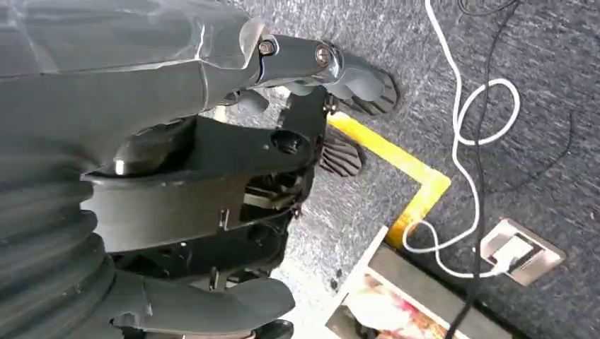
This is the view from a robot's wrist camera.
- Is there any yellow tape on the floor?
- Yes, there is yellow tape on the floor.
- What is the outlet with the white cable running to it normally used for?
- Plugging in cables.
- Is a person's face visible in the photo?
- No, no person's face is visible in the photo.
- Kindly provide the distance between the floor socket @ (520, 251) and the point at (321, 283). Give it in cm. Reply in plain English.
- The distance is about 63.6cm.
